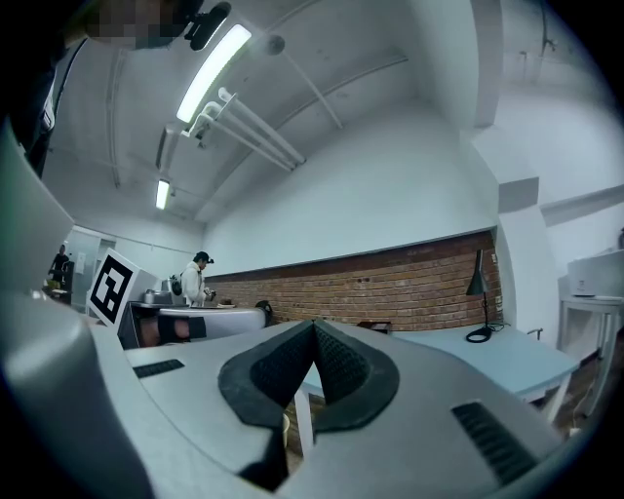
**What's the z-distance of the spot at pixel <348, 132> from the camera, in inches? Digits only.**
59.7

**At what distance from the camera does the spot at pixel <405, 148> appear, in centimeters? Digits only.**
107.8

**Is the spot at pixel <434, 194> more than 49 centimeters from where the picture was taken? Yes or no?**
Yes

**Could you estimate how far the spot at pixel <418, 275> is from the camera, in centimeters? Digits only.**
99.0

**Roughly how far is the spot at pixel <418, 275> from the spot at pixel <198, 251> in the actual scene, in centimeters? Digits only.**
516.6

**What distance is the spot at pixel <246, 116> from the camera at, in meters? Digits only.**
1.277

